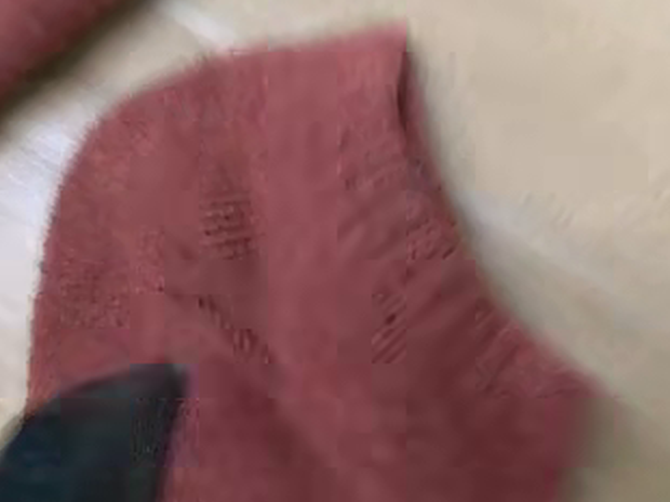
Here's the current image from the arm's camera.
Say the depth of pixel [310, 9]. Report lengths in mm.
Approximately 161 millimetres

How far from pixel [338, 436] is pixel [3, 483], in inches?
Approximately 2.7 inches

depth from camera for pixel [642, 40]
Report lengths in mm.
Approximately 148 millimetres

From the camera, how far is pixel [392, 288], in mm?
Approximately 136 millimetres

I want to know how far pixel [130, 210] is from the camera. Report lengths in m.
Approximately 0.152 metres

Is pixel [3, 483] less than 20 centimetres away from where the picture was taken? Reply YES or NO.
YES

